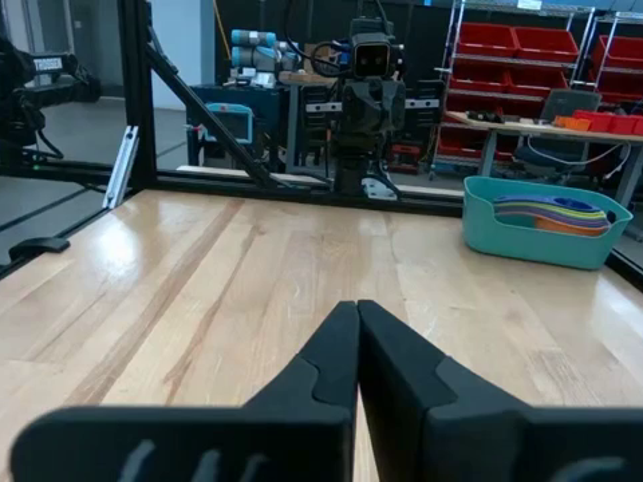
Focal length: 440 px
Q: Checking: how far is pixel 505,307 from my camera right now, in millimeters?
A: 467 millimeters from the camera.
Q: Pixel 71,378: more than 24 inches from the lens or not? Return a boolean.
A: False
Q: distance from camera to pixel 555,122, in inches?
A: Maybe 126.3 inches.
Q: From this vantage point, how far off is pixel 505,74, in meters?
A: Pixel 505,74 sits about 4.077 meters away.
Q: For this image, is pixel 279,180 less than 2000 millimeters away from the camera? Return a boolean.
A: True
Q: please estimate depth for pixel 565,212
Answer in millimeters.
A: The camera is 576 millimeters from pixel 565,212.
